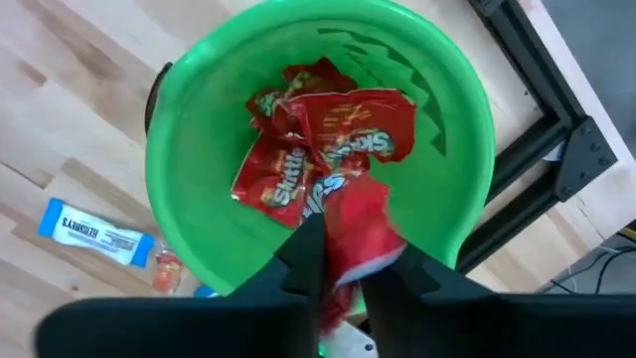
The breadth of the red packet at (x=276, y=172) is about 5.0 cm.
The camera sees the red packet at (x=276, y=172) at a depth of 23.6 cm.
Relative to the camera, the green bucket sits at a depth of 16.3 cm.
